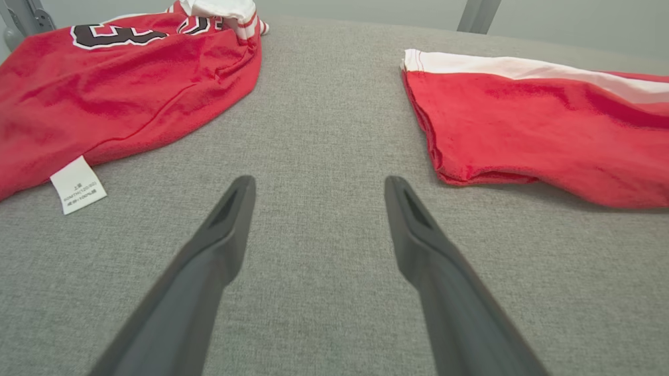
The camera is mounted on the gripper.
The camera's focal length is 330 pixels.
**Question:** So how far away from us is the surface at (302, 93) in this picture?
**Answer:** The camera is 28.6 cm from the surface at (302, 93).

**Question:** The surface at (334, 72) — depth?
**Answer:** Looks like 31.5 cm.

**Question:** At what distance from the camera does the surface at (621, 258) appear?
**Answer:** Approximately 21.4 cm.

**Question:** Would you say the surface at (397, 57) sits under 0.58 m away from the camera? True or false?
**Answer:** true

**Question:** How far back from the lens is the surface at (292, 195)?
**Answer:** About 21.3 cm from the camera.

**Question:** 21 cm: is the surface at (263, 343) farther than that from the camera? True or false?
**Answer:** false

